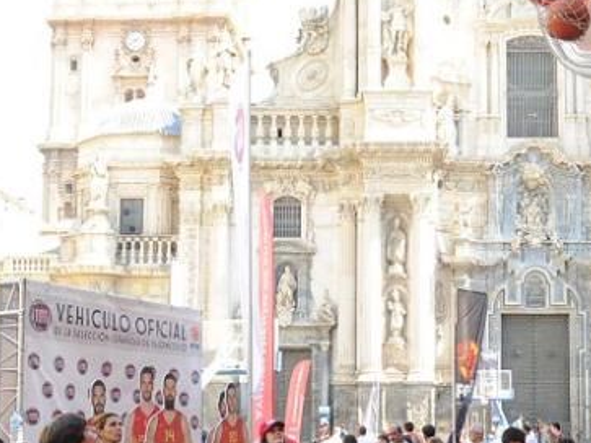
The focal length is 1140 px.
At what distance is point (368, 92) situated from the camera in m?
32.4

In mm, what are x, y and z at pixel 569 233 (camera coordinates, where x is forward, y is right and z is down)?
(32952, 7956, 354)

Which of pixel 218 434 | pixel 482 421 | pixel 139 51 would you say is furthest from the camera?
pixel 139 51

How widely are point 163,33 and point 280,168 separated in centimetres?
2320

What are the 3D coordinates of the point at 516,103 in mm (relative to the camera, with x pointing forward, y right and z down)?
(34466, 6670, -3532)

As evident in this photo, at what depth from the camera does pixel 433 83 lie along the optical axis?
33.3 metres

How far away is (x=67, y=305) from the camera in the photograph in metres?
10.3

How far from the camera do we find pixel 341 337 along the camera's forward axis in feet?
105

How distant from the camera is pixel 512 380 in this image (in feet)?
107

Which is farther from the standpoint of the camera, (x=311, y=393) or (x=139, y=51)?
(x=139, y=51)

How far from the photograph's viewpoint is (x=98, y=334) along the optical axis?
35.2 ft

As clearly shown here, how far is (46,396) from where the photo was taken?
9864 mm

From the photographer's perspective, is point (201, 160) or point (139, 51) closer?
point (201, 160)

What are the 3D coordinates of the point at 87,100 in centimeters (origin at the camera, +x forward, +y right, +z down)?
(5342, -944, -546)

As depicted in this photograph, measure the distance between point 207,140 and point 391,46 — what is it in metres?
6.03

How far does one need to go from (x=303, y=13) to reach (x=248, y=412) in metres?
25.4

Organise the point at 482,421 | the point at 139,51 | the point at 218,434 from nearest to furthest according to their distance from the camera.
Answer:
the point at 218,434, the point at 482,421, the point at 139,51

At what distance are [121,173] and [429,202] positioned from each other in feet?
33.8

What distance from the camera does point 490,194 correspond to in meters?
33.4

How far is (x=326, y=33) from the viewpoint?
35.3 metres

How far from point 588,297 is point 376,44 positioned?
946cm

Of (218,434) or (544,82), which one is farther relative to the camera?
(544,82)

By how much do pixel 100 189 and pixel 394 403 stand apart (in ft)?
38.4
